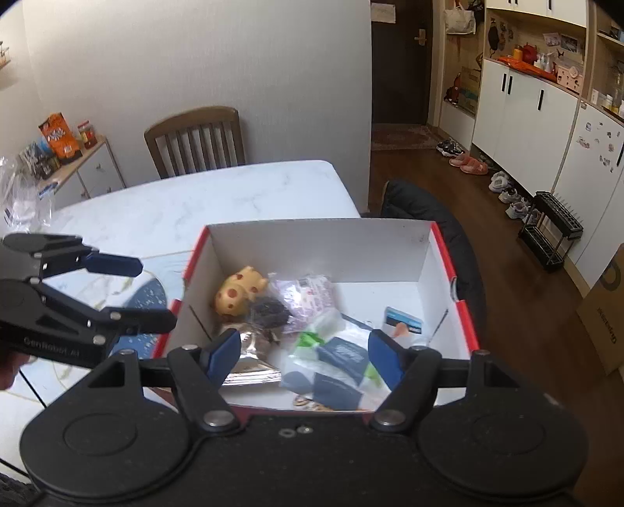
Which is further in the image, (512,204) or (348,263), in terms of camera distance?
(512,204)

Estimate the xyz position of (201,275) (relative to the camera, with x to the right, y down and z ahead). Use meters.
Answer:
(-0.122, 0.010, 0.323)

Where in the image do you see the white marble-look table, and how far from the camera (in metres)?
[218, 199], 0.582 metres

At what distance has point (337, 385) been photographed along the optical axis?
227 mm

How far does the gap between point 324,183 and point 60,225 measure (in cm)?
74.8

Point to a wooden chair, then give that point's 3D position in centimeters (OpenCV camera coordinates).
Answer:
[194,140], at (-52.3, -58.6, 119.8)

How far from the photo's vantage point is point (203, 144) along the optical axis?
121.0 cm

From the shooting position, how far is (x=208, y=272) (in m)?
0.344

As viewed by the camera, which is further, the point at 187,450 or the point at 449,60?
the point at 449,60

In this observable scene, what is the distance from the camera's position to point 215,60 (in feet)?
3.103

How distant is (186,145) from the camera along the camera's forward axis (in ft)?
3.944

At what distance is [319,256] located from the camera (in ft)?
1.209

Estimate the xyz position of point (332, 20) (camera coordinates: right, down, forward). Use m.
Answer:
(0.107, -1.007, 0.868)

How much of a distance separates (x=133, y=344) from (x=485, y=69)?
261.9 centimetres

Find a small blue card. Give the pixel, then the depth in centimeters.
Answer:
(403, 320), 32.9 centimeters

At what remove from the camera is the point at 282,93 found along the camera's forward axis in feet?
3.605

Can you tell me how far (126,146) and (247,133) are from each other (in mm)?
628

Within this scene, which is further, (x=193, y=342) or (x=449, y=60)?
(x=449, y=60)

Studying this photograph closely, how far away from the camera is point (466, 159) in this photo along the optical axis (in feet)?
6.856

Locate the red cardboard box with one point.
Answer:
(463, 323)

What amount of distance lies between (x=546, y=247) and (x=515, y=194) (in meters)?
0.541
